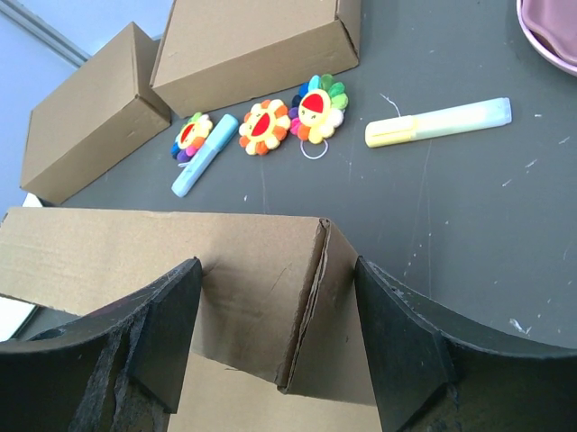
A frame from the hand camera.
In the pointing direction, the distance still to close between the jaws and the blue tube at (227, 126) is 278 millimetres.
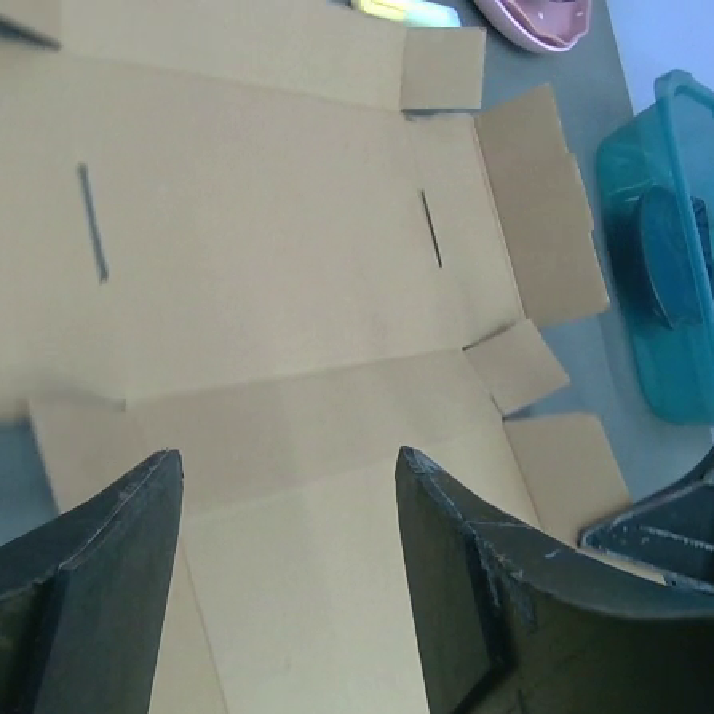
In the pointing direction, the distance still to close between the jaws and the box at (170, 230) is 191 millimetres.
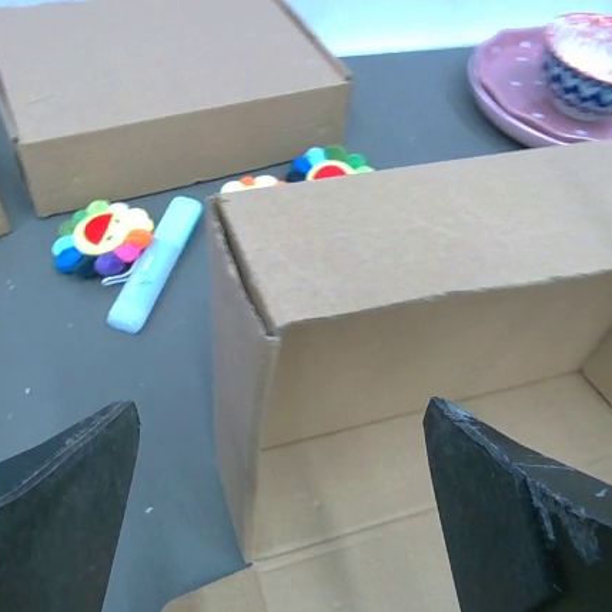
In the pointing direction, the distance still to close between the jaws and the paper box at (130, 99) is 312 millimetres.
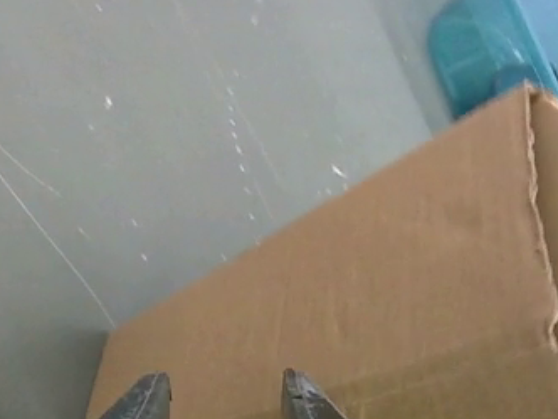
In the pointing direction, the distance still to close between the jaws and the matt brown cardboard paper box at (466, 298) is 5 millimetres.
